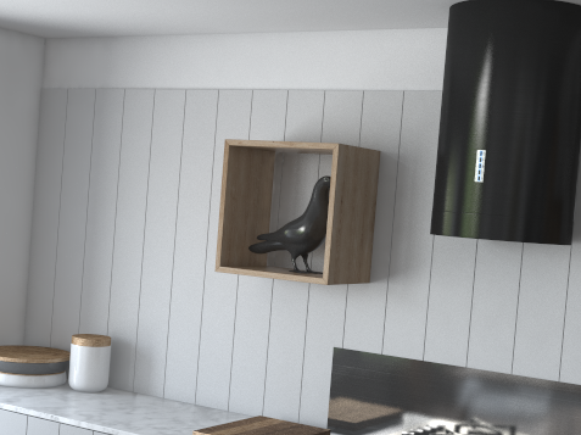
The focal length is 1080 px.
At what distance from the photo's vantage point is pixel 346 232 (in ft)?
11.5

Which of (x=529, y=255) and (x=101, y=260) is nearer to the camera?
(x=529, y=255)

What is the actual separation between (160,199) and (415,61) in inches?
45.7

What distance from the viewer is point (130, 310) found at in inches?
167

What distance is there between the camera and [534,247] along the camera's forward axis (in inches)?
134

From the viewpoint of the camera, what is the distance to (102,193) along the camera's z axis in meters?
4.33

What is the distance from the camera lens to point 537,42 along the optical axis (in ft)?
9.90

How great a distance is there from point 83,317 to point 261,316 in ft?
2.84

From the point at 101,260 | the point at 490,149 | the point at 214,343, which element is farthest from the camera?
the point at 101,260

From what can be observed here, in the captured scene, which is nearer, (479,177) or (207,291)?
(479,177)

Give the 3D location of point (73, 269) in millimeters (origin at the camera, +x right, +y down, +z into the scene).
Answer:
(-891, 215, 4397)

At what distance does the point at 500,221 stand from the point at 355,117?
2.87ft

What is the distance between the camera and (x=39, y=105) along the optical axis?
4.52m

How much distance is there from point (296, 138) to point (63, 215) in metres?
1.15

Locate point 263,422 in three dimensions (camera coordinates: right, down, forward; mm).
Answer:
(-91, 705, 3684)

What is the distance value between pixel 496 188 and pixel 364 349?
35.6 inches

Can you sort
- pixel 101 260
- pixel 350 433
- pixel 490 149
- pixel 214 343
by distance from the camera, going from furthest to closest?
pixel 101 260 > pixel 214 343 > pixel 350 433 > pixel 490 149

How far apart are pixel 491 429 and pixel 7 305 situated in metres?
2.10

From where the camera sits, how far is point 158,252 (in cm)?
417

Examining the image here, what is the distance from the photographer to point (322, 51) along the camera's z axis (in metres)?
3.83

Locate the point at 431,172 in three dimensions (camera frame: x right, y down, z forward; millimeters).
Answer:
(466, -148, 3582)

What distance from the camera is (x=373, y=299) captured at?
3678 millimetres

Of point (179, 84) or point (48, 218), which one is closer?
point (179, 84)
